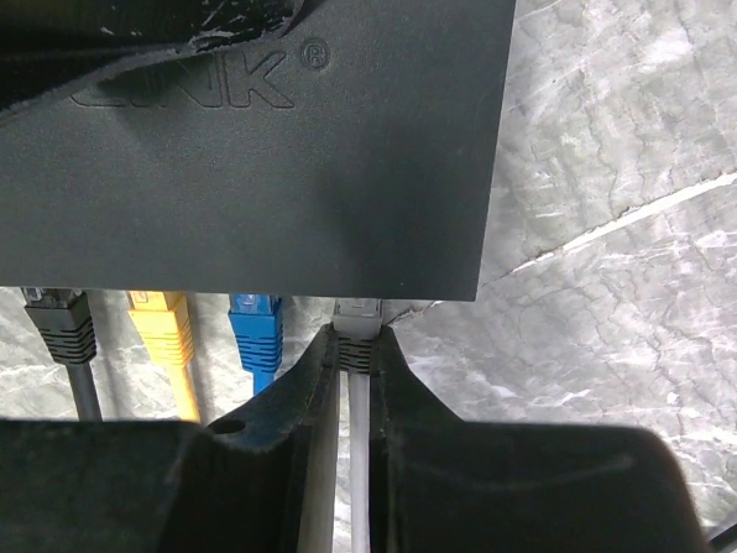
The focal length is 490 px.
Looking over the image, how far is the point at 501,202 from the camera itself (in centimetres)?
12.9

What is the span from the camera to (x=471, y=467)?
32mm

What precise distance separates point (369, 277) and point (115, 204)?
0.059 metres

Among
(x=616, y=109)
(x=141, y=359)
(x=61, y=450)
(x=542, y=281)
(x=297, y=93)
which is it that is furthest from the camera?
(x=141, y=359)

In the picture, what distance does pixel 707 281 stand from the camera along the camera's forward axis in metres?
0.137

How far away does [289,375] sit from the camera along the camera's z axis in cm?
10.1

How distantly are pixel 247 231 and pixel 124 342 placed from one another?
0.257 feet

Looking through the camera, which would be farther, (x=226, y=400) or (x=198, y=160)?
(x=226, y=400)

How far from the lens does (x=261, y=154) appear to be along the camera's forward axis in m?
0.102

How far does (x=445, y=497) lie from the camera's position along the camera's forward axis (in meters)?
0.031

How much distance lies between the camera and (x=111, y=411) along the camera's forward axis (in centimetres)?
17.5

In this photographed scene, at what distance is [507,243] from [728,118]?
60 millimetres

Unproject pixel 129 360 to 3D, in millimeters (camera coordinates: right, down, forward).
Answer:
(-80, 28, 163)

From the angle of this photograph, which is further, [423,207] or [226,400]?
[226,400]

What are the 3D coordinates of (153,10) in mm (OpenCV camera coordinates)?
(-30, -37, 68)

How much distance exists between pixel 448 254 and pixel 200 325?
85 mm

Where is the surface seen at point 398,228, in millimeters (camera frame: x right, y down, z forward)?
(7, -11, 110)

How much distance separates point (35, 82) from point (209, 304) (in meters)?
0.092

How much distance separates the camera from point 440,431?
0.034m

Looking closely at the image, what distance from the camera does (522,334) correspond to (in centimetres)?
14.9

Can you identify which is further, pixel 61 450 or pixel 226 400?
pixel 226 400

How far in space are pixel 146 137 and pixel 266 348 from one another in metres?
0.066

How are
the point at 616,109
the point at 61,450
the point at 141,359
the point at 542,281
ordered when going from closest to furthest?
the point at 61,450
the point at 616,109
the point at 542,281
the point at 141,359
